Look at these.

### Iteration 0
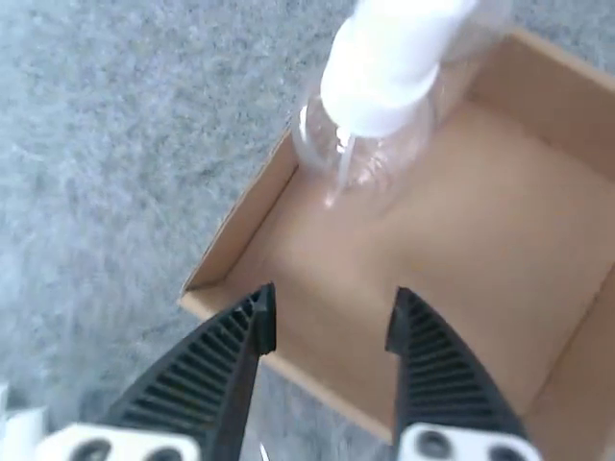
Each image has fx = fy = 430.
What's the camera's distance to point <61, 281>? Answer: I'd say 209 millimeters.
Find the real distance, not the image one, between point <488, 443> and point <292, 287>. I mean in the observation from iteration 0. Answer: About 136 millimeters apart.

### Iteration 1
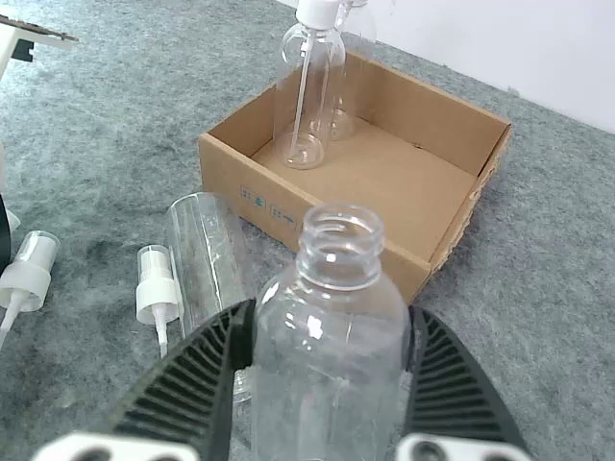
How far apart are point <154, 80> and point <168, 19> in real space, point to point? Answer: It comes to 122 millimeters.
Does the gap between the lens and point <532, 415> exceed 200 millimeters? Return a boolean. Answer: true

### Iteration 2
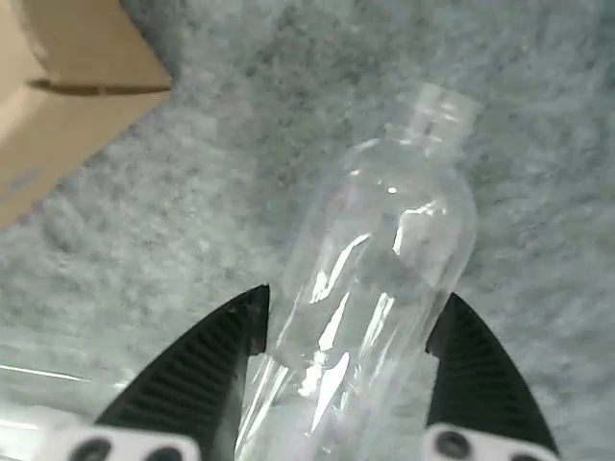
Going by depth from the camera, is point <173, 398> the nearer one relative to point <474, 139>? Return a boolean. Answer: true
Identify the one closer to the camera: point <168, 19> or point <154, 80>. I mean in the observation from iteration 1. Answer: Point <154, 80> is closer.
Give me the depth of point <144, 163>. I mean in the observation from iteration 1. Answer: 388 millimeters, roughly.
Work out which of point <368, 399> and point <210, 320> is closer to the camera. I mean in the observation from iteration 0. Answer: Point <210, 320>, I think.
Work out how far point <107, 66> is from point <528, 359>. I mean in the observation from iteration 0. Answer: Looks like 253 millimeters.
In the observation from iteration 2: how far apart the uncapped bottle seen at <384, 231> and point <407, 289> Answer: Just about 21 millimeters.
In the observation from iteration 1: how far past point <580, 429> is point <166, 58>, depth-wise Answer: Roughly 199 millimeters.
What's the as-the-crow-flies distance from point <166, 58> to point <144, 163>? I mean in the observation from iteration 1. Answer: My estimate is 166 millimeters.
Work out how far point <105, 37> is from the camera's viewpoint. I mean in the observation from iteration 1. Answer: Around 493 millimeters.
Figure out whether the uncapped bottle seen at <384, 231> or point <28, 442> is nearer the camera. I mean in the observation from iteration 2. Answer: The closer one is the uncapped bottle seen at <384, 231>.
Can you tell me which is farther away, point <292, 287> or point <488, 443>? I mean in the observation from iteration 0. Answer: Point <292, 287> is the more distant one.
